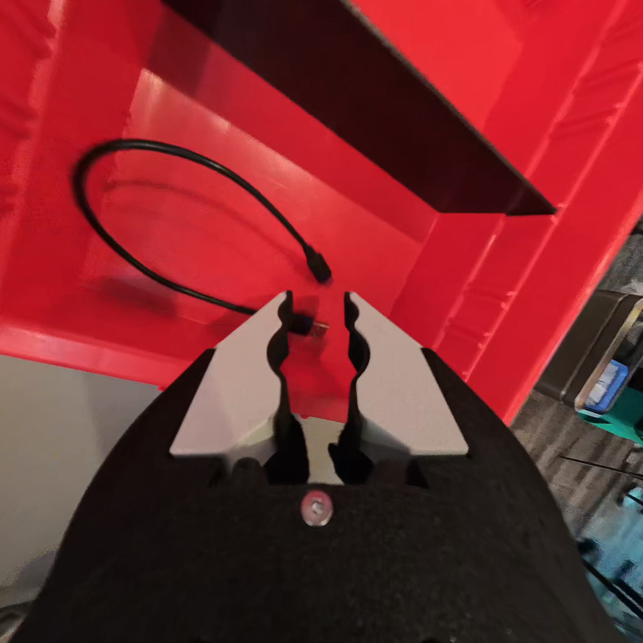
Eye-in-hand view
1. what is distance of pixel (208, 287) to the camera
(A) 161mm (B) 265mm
A
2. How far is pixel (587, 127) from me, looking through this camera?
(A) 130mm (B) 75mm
A
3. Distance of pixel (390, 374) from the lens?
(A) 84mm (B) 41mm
A
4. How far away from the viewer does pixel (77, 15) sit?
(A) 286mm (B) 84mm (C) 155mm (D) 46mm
B
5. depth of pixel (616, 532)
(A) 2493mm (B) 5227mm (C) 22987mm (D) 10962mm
A
